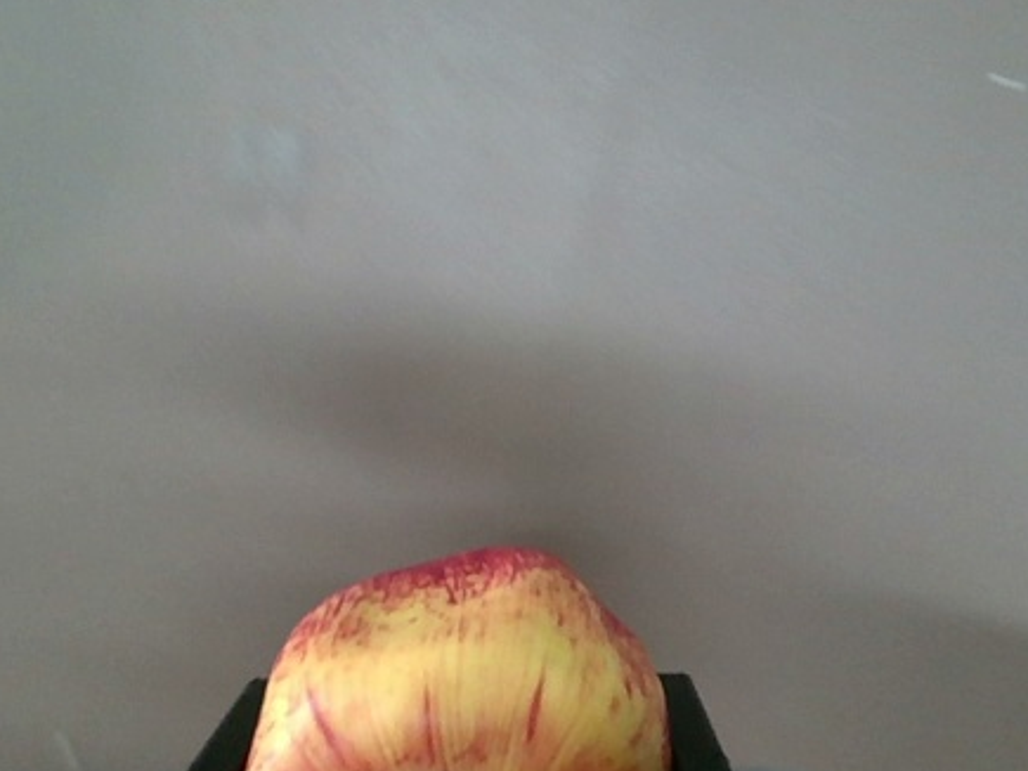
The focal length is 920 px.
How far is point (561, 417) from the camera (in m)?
0.27
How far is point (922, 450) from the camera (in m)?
0.27
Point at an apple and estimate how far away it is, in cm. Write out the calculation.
Location: (457, 769)
Endpoints: (254, 739), (667, 739)
Apparent size = 667 - 254 = 413 px
Actual size ~ 5.6 cm
Distance = focal length * actual size / apparent size = 920 * 5.6 / 413 = 12.5 cm
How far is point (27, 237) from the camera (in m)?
0.26
